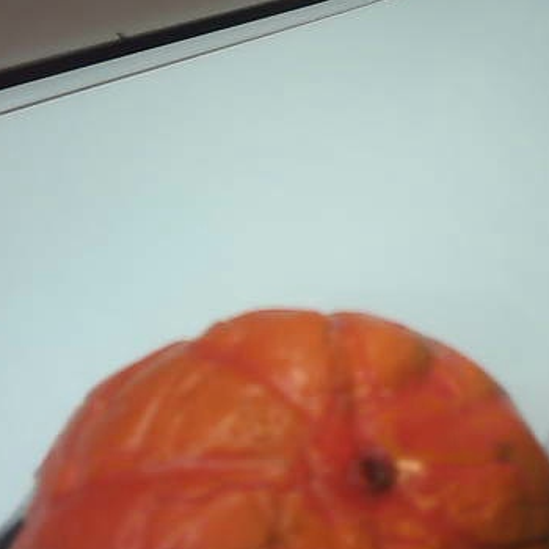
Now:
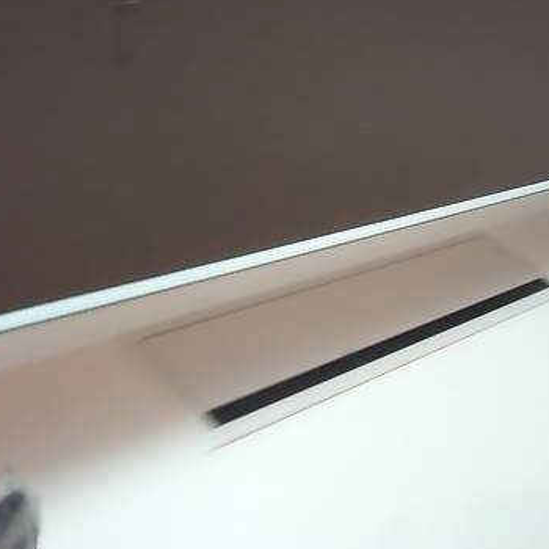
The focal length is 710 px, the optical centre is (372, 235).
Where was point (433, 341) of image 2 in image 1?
[249, 29]
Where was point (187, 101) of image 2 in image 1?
out of view
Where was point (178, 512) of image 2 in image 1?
out of view
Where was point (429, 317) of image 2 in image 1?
[245, 4]
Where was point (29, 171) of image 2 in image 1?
out of view
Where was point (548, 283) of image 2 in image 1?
out of view
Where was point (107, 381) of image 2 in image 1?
out of view
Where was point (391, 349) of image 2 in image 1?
[185, 35]
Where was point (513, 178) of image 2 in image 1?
out of view
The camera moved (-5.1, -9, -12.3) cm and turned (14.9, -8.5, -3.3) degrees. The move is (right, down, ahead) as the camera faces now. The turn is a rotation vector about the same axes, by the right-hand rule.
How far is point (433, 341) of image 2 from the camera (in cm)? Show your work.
Same point in image 1: (249, 29)
Lens distortion: small
Without the rotation = (249, 29) rotated by (-14.9, 8.5, 3.3) degrees = (365, 217)
Shift in y = 217 − 341 = -124 px
Pixels from centre = 217 − 235 = -18 px
Depth = (focal length × move down − pixels from centre × move ahead) / shift = (710 × (-9) − (-18) × (-12.3)) / (-124) = (-6390 − 221.4) / (-124) = -6611.4 / (-124) = 53.3 cm
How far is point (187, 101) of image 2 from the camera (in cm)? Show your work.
Same point in image 1: out of view, so can't triangulate
Depth by eye ≈ 44.3 cm
